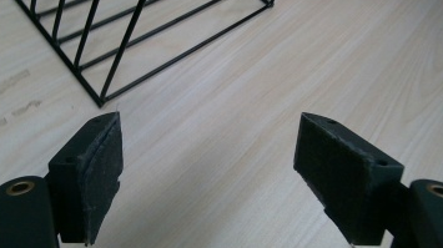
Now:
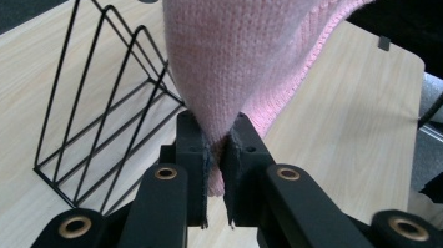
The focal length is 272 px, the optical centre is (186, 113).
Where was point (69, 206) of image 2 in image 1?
[29, 20]
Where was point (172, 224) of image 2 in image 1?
on the gripper
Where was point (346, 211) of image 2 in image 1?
[409, 110]
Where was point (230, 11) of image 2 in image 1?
out of view
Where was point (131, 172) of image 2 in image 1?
[119, 5]
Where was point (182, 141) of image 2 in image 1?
on the gripper
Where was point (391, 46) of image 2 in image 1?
out of view
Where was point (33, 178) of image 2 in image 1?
out of view
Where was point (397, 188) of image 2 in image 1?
out of view
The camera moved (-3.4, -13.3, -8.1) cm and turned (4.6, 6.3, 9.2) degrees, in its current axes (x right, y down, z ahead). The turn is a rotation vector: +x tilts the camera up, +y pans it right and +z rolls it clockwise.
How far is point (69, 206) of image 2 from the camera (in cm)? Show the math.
In image 1: (29, 20)
Lens distortion: small
Corrected for the turn = (29, 20) rotated by (-4.6, -6.3, -9.2) degrees = (-22, 68)
Parallax in y = 68 - 206 = -138 px
Pixels from centre = 68 - 113 = -45 px
Depth = (focal length * move down - pixels from centre * move ahead) / parallax = (272 * (-13.3) - (-45) * (-8.1)) / (-138) = (-3617.6 - 364.5) / (-138) = -3982.1 / (-138) = 28.9 cm
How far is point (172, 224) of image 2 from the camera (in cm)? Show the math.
In image 1: it moves with the camera, so can't triangulate
Estimated depth ≈ 5.6 cm
